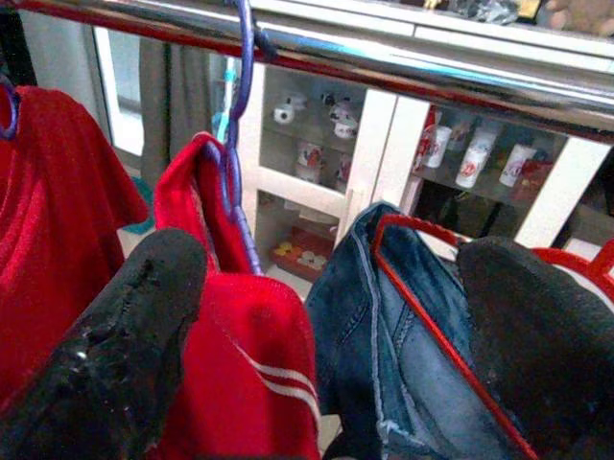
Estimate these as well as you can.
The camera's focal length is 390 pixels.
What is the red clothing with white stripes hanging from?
A purple hanger
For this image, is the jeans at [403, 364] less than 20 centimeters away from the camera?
Nope
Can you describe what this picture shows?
Red and denim clothes hang on purple and red hangers from a shiny metal rail, with dark gripper fingers in front and a white glass-door cabinet holding cups and ornaments behind.
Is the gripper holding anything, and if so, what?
It doesn't appear to be holding anything, as its two dark fingers are wide apart in front of the hanging clothes.
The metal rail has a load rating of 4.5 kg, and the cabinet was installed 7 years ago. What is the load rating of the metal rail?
The metal rail has a load rating of 4.5 kg.
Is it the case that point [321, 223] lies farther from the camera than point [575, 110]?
Yep
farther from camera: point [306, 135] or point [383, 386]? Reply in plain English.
Point [306, 135], by depth.
